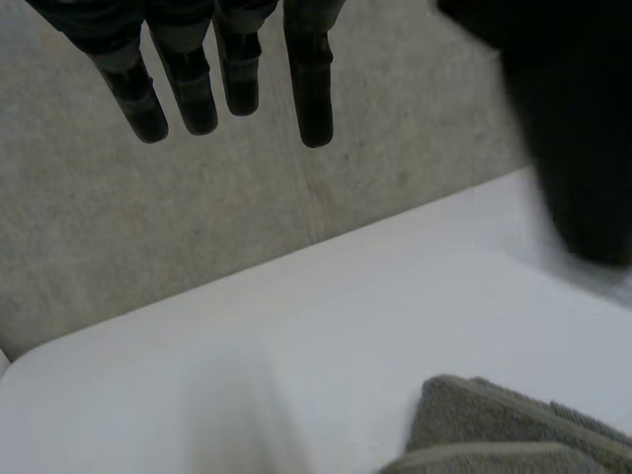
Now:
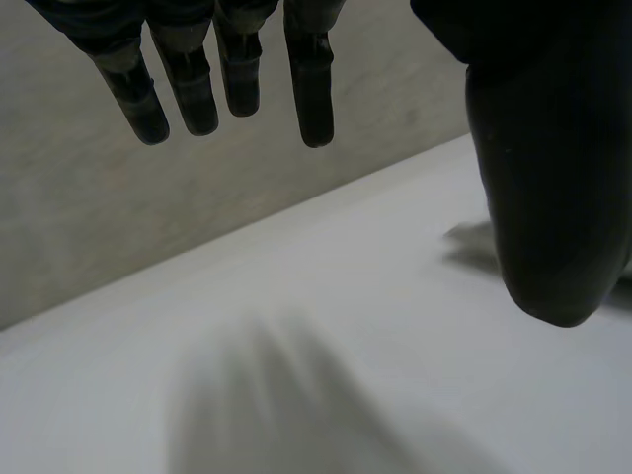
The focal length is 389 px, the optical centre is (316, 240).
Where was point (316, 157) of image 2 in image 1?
[300, 155]
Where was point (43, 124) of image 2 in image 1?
[40, 122]
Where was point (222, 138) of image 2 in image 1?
[210, 136]
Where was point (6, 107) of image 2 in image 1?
[3, 105]
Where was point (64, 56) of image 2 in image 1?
[56, 56]
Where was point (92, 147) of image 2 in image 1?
[86, 144]
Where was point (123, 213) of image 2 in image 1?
[117, 205]
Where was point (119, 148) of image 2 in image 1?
[112, 145]
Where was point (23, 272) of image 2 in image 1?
[28, 254]
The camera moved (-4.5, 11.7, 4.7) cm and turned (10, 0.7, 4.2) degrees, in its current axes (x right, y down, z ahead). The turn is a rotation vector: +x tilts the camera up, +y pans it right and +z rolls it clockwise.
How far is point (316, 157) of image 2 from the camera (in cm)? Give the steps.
Match in image 1: (300, 155)
Lens distortion: small
Corrected for the turn = (300, 155) rotated by (-10, -0.7, -4.2) degrees = (292, 226)
Disparity in y = 226 - 157 = 69 px
Pixels from centre = 226 - 240 = -14 px
Depth = (focal length × move down - pixels from centre × move ahead) / disparity = (389 × 11.7 - (-14) × 4.7) / 69 = (4551.3 - (-65.8)) / 69 = 4617.1 / 69 = 66.9 cm
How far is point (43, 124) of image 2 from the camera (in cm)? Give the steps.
Match in image 1: (40, 122)
Lens distortion: small
Corrected for the turn = (40, 122) rotated by (-10, -0.7, -4.2) degrees = (37, 212)
Disparity in y = 212 - 124 = 88 px
Pixels from centre = 212 - 240 = -28 px
Depth = (focal length × move down - pixels from centre × move ahead) / disparity = (389 × 11.7 - (-28) × 4.7) / 88 = (4551.3 - (-131.6)) / 88 = 4682.9 / 88 = 53.2 cm
